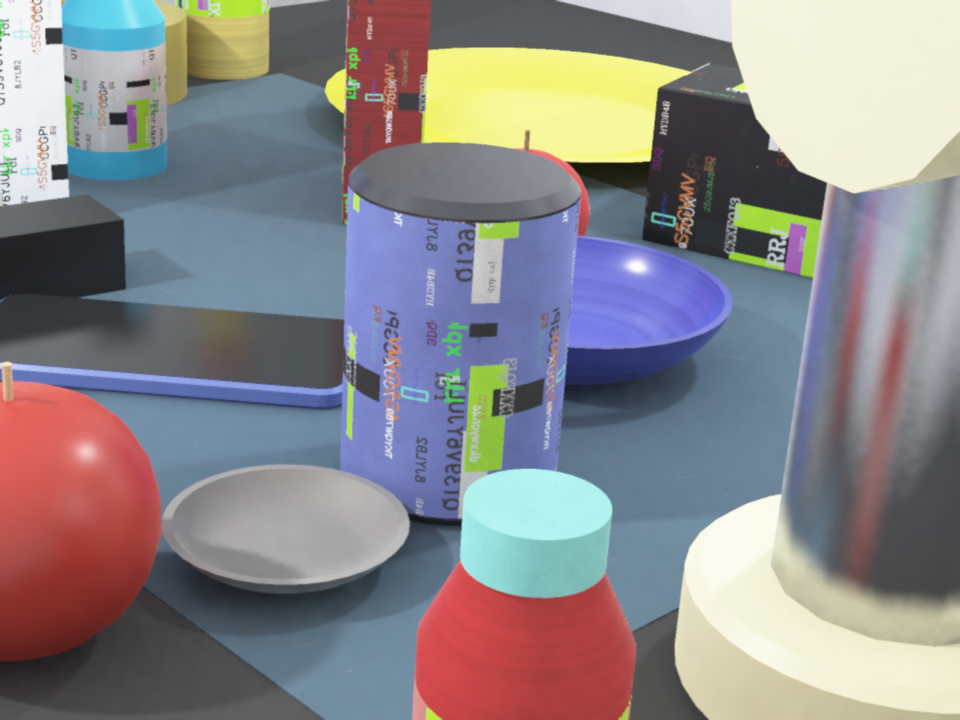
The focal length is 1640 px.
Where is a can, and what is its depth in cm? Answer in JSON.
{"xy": [455, 319], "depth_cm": 50.1}
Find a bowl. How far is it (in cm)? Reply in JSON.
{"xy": [285, 527], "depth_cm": 51.9}
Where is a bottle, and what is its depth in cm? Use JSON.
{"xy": [527, 609], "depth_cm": 32.4}
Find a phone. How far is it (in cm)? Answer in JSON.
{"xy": [173, 350], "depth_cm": 63.1}
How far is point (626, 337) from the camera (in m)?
0.682
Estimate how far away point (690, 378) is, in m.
0.657
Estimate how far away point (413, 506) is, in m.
0.529
